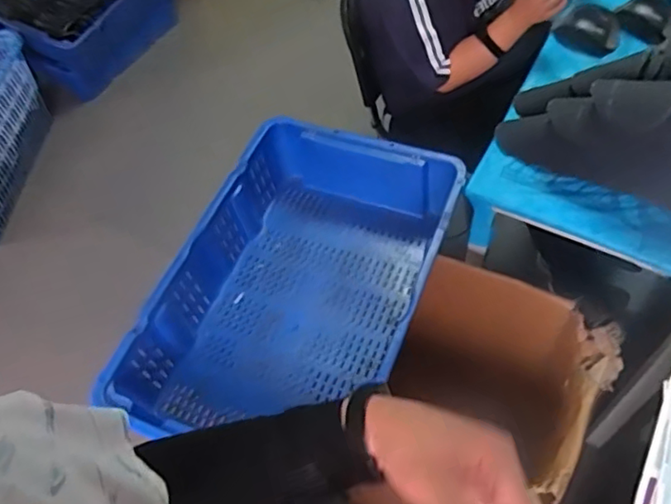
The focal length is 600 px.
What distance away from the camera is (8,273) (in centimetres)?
215.0

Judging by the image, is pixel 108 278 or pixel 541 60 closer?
pixel 541 60

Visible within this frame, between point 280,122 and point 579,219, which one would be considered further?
point 280,122

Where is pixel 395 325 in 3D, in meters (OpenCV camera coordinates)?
(0.118, 0.143, 1.163)

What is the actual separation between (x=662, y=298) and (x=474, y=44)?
3.249 ft

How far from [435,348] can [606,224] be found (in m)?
0.429

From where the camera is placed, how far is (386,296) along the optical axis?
1193mm

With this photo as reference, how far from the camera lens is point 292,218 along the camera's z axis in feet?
4.375

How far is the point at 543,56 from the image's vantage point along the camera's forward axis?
1.373 metres

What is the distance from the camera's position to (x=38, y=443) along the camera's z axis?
0.319 metres

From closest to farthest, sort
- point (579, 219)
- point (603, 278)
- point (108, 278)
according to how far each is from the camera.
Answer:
point (579, 219), point (603, 278), point (108, 278)

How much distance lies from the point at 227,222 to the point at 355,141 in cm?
31.3

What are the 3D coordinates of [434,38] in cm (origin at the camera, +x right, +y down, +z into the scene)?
(22.5, -48.3, 134.2)

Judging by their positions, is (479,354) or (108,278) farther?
(108,278)

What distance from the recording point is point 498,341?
1232 mm

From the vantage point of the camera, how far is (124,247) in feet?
7.451

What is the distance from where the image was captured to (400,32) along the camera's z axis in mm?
1381

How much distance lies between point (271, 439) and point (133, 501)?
113 mm

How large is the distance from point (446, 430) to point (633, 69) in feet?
2.936

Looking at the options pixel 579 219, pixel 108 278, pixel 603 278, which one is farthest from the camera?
pixel 108 278

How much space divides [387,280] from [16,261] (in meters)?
1.605

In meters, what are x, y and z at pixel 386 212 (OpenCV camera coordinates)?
(0.112, -0.086, 1.296)

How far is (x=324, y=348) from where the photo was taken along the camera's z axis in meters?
1.159
